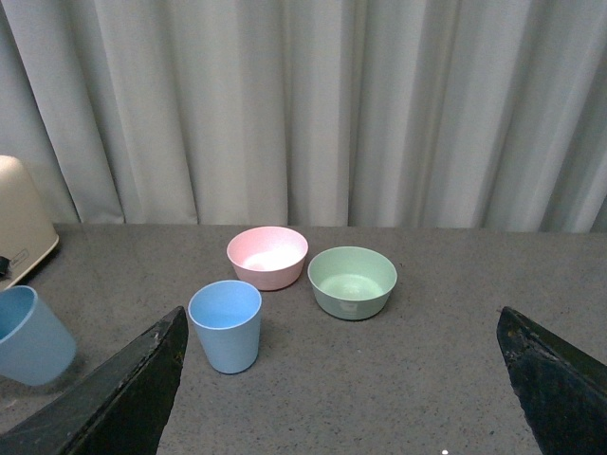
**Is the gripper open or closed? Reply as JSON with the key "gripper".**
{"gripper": "open"}

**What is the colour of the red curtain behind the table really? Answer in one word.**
Grey

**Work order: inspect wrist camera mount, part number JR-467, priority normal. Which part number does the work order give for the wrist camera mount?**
The part number given is JR-467.

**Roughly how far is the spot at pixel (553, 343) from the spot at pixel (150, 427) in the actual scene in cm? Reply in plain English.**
Straight line: 9.0 cm.

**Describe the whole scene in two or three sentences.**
Several pastel cups and bowls in blue, pink and green sit on a dark grey surface in front of a pale grey curtain. At the left edge, a blue cup lies tipped over near a cream-coloured object that is only partly in view. Two dark gripper fingers reach in from the lower left and lower right.

